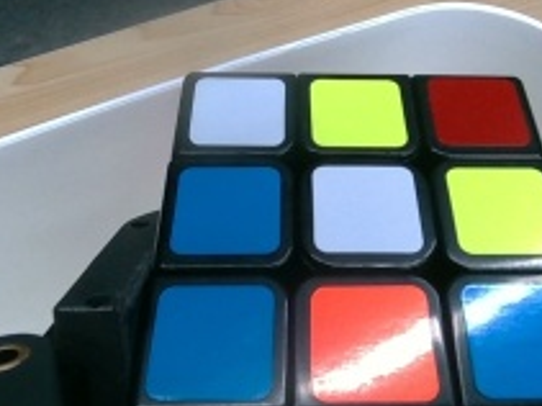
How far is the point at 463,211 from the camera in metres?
0.083

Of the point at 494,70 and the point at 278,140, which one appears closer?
the point at 278,140

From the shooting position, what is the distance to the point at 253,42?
1.089 feet

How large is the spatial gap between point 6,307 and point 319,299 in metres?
0.119

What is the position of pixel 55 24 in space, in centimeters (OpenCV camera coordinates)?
(-45.5, -37.7, 120.0)

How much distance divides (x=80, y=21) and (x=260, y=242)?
1.256 meters

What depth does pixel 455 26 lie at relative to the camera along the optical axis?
14.5cm

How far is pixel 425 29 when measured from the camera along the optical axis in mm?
145

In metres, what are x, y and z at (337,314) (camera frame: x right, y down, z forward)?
(0.009, 0.015, 0.075)

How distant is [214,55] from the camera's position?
0.326m

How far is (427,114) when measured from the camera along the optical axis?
3.73 inches

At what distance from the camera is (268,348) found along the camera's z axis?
0.073 metres

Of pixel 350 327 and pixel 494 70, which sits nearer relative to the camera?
pixel 350 327

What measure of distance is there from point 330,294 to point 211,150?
0.103 feet

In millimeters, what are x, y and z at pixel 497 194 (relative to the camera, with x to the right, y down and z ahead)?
(35, -1, 85)

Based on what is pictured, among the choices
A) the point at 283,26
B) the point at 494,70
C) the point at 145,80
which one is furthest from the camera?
the point at 283,26

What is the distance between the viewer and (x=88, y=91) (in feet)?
1.020

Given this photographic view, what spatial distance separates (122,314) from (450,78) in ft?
0.227

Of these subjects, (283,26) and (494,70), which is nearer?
(494,70)

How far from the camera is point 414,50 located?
0.489 feet

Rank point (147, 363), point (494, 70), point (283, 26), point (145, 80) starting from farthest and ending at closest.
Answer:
point (283, 26), point (145, 80), point (494, 70), point (147, 363)

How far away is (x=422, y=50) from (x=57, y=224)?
0.106 meters

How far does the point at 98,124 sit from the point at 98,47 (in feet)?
0.729
